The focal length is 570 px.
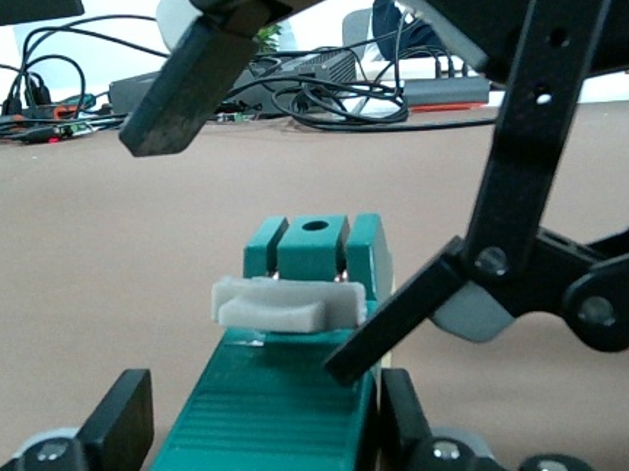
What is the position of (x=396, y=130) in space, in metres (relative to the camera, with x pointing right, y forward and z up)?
(0.077, 0.523, 0.099)

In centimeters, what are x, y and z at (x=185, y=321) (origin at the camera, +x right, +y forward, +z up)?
(-5.3, 23.6, -3.6)

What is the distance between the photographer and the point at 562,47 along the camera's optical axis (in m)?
0.094

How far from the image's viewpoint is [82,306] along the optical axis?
26.0 centimetres

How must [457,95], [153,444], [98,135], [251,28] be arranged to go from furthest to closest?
1. [98,135]
2. [457,95]
3. [153,444]
4. [251,28]

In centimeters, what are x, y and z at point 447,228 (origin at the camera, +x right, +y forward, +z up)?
(7.0, 29.8, 0.4)

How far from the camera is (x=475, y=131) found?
1.618ft

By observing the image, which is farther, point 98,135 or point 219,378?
point 98,135

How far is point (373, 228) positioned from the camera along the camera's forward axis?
0.180 m

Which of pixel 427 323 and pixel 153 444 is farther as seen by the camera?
pixel 427 323

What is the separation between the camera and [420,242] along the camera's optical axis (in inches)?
11.33

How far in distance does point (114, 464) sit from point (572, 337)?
0.500 feet

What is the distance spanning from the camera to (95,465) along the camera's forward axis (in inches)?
4.73

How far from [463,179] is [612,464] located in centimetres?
24.8

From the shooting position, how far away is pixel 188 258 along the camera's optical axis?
299mm

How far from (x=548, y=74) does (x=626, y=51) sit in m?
0.016

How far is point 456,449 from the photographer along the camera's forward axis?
11.5cm

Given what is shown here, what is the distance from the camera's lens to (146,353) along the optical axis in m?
0.217

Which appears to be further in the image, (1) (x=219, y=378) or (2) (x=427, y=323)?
(2) (x=427, y=323)

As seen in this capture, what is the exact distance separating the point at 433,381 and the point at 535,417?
0.032m

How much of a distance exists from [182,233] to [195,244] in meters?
0.024

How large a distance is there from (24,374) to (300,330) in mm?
138

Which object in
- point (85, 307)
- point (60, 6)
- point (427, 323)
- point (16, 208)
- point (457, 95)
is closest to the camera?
point (427, 323)
